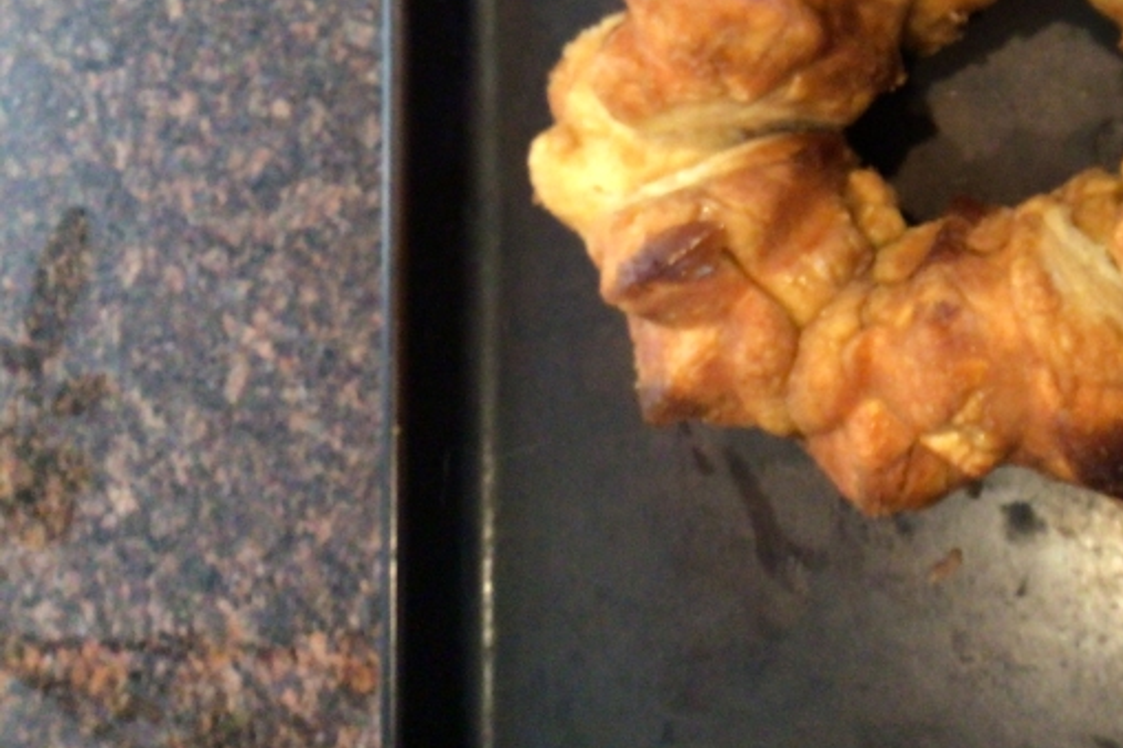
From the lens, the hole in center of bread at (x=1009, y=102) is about 22.8 in away.
